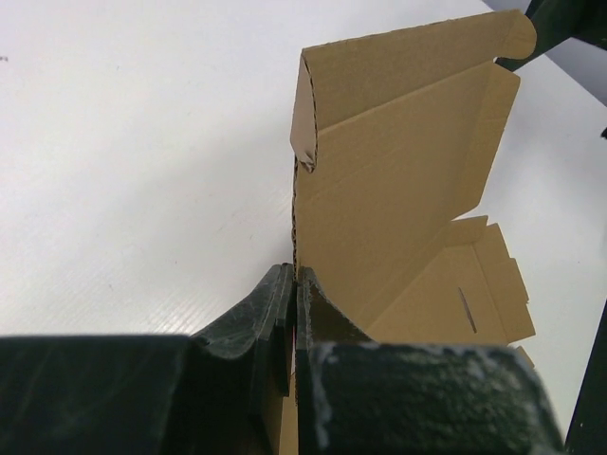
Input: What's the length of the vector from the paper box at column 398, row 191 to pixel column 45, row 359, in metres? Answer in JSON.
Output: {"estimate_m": 0.194}
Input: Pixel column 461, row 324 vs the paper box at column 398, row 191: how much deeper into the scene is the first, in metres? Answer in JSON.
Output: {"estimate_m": 0.147}
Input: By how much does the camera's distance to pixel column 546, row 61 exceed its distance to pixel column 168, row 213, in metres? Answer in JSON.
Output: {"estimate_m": 0.246}
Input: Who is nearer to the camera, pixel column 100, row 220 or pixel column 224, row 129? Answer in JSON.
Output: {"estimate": "pixel column 100, row 220"}
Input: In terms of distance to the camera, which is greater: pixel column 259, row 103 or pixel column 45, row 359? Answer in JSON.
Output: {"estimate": "pixel column 259, row 103"}
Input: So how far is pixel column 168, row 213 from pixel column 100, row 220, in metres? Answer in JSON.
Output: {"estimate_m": 0.053}
